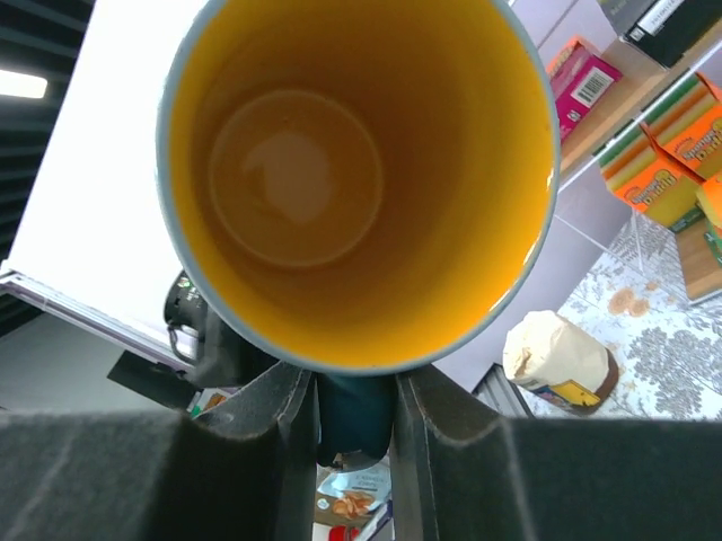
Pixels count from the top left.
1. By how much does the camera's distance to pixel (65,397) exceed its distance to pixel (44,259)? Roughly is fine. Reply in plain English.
91in farther.
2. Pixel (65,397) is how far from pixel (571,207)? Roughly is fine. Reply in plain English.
It's about 141in.
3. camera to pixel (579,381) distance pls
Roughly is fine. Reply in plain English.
Somewhere near 23in.
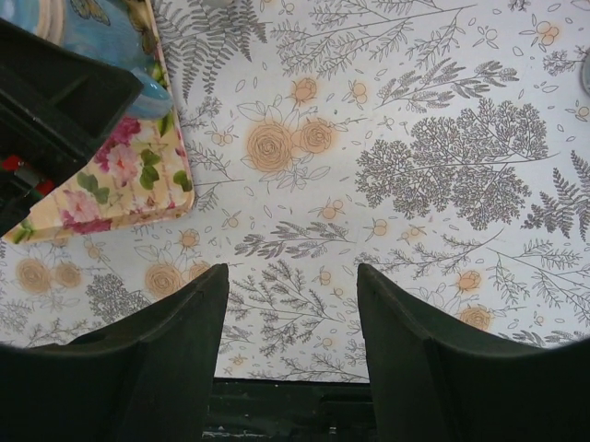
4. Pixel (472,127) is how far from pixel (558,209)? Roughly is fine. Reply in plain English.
It's about 4in.
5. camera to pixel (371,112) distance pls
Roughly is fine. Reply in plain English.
Somewhere near 12in.
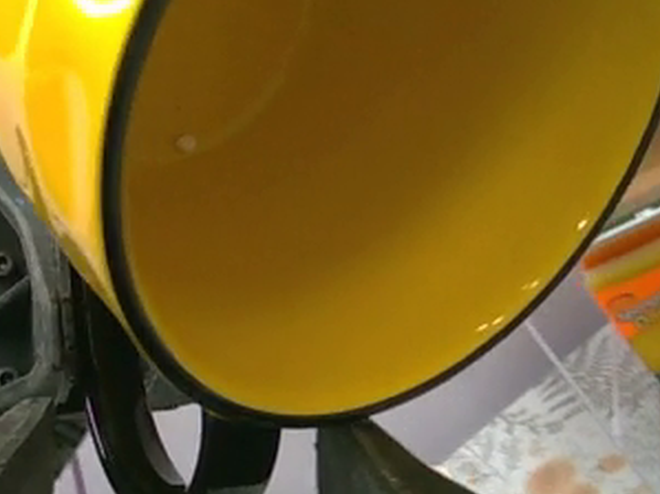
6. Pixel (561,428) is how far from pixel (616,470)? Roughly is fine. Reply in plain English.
It's about 3in.
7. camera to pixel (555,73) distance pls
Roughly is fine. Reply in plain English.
Somewhere near 5in.
